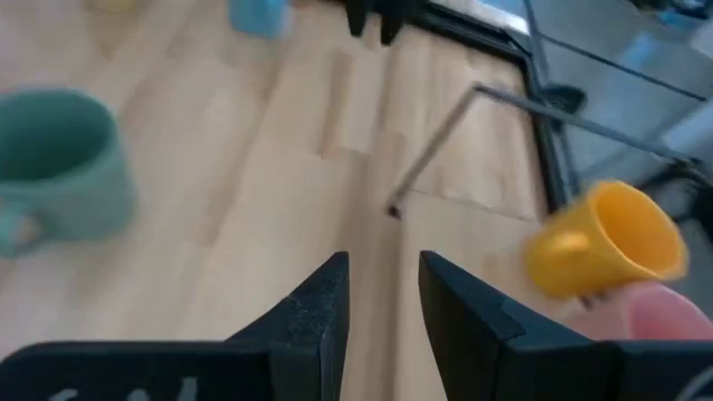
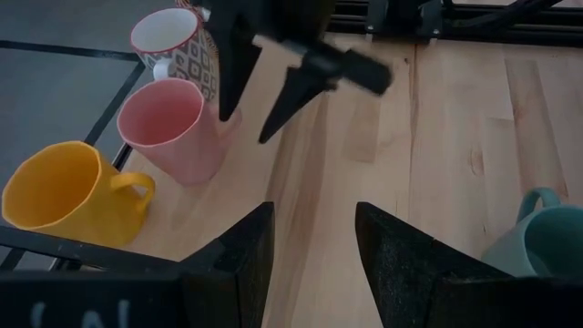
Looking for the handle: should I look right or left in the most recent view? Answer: left
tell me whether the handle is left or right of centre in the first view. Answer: left
